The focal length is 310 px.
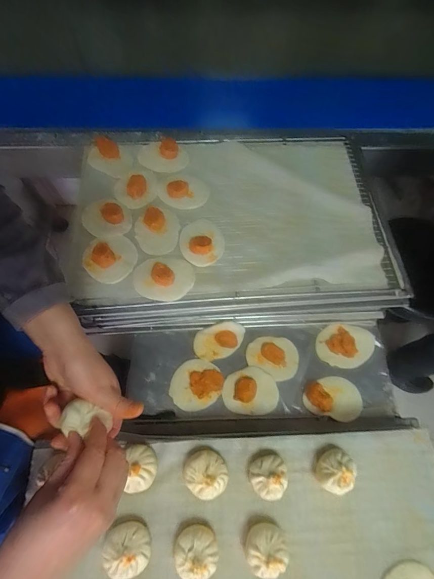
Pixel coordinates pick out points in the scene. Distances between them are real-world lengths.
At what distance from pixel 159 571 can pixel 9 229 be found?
476 millimetres

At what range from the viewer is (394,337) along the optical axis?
1.33 metres

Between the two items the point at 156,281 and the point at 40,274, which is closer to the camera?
the point at 40,274

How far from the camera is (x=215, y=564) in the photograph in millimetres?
391

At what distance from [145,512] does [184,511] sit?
0.05 metres

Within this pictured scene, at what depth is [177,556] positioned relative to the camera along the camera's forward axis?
392 millimetres

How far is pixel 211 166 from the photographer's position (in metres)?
0.69

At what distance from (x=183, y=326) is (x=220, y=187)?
0.30 meters

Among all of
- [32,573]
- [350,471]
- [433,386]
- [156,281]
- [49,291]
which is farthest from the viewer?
[433,386]

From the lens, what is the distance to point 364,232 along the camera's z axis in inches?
24.32

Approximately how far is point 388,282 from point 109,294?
519mm

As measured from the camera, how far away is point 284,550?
1.295 ft

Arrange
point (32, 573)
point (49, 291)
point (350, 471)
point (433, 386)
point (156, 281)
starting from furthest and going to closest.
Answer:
point (433, 386) > point (156, 281) > point (350, 471) > point (49, 291) > point (32, 573)

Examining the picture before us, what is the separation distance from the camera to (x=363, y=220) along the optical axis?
24.96 inches

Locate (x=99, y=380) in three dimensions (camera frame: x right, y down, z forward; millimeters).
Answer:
(-132, 103, 347)

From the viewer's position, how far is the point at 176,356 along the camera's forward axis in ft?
2.01

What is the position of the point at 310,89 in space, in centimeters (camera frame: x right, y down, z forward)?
(26.4, -56.4, 86.9)

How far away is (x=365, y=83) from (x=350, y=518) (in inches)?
41.80

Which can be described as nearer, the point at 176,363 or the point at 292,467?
the point at 292,467

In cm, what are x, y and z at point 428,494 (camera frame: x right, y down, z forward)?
(30.6, 29.6, 44.6)

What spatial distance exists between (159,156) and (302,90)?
1.587ft

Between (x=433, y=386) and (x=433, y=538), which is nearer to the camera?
(x=433, y=538)

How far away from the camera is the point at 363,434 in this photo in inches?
18.62
